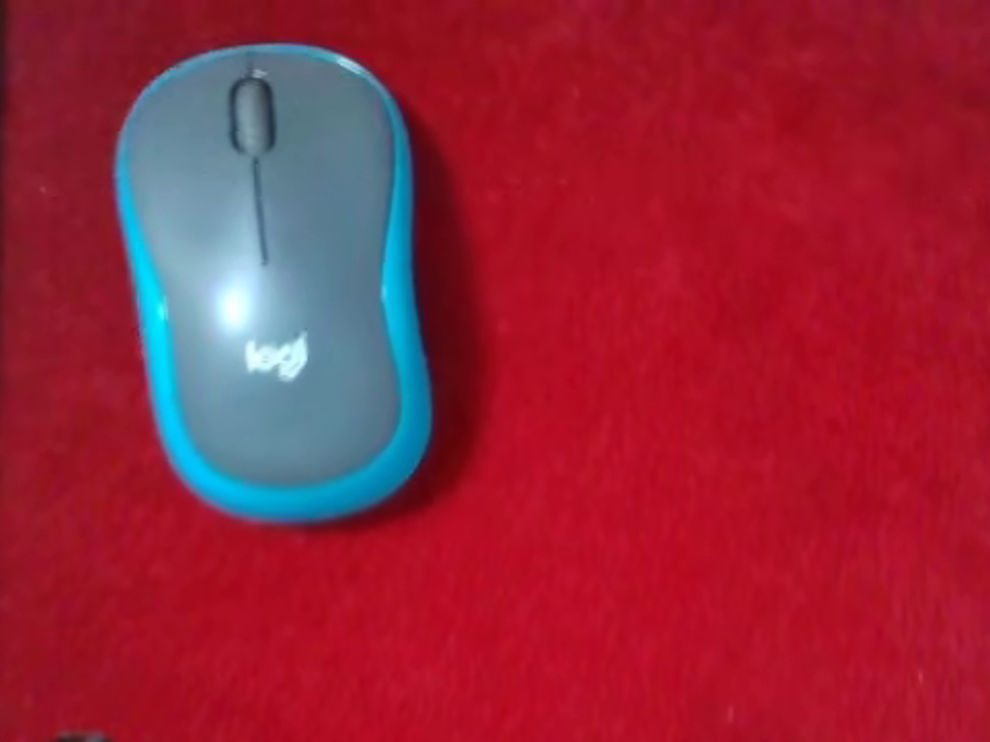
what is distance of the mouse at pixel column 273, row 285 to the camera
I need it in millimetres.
Depth: 240 millimetres.
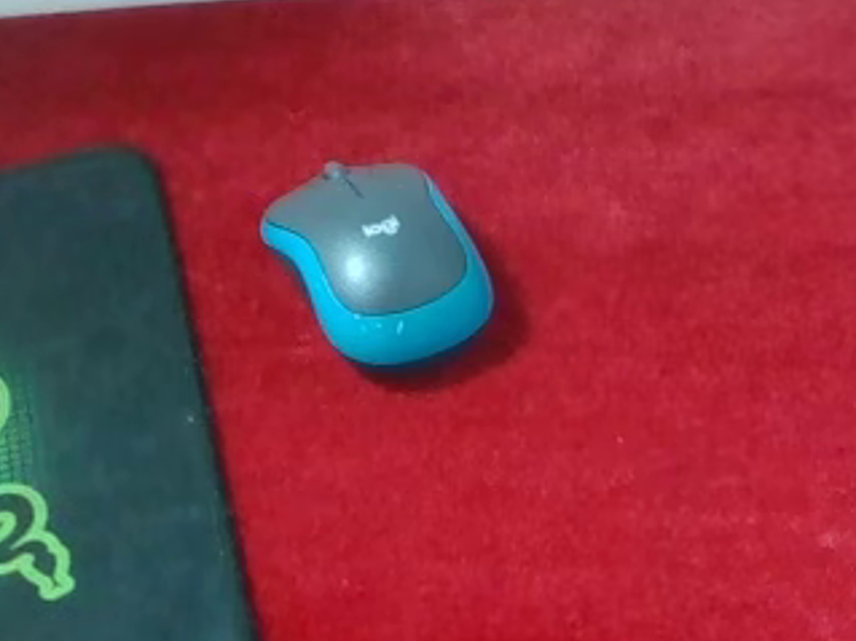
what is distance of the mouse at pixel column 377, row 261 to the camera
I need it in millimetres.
Depth: 452 millimetres.
